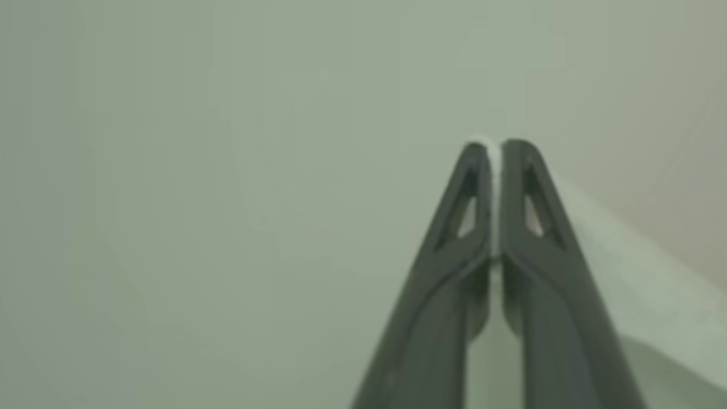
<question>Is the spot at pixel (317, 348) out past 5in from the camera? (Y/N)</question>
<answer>Y.</answer>
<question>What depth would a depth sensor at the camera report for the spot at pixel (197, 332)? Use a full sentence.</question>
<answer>Along the camera's viewing axis, the spot at pixel (197, 332) is 11.5in out.</answer>
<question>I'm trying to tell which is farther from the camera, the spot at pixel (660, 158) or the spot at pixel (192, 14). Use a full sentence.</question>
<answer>As for the spot at pixel (660, 158) and the spot at pixel (192, 14), the farther away is the spot at pixel (660, 158).</answer>
